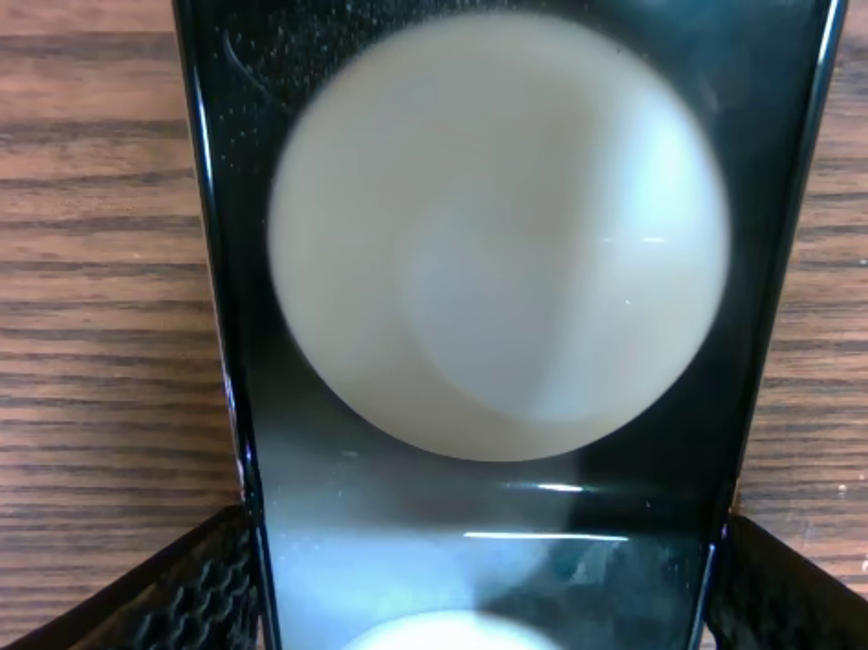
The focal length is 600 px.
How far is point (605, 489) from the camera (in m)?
0.087
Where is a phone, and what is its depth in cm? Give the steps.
Location: (495, 275)
Opposite edges: (218, 329), (770, 329)
Span in the image = 770 - 218 = 552 px
Real span ≈ 7.4 cm
Distance from the camera = focal length * real span / span in the image = 600 * 7.4 / 552 = 8.0 cm
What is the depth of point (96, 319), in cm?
8.7
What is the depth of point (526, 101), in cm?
6.8
